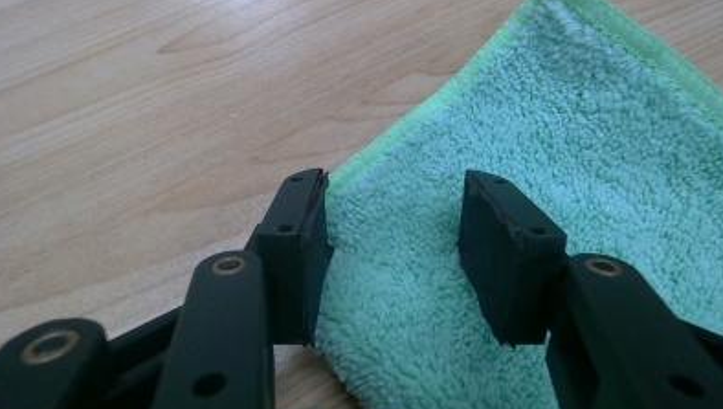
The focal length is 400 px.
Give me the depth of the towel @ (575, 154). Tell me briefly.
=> About 11.6 centimeters.
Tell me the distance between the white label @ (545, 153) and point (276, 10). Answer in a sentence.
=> I can't find the white label in this picture.
